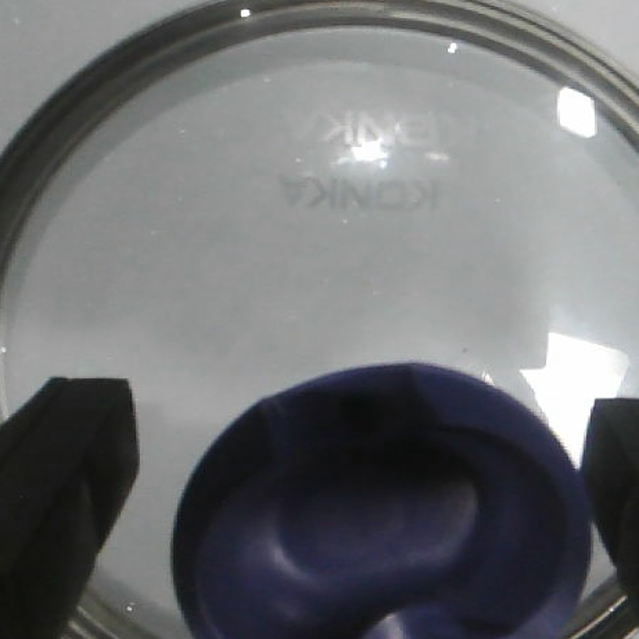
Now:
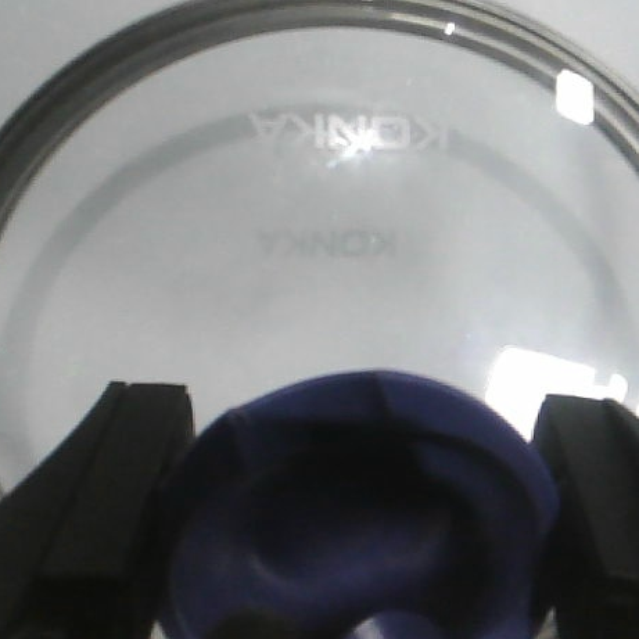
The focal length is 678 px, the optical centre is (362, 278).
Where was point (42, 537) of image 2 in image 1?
on the gripper
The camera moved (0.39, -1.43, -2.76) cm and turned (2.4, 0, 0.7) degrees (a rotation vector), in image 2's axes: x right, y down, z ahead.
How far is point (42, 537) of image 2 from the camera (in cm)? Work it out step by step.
Same point in image 1: it moves with the camera, so can't triangulate
Estimated depth ≈ 7.3 cm
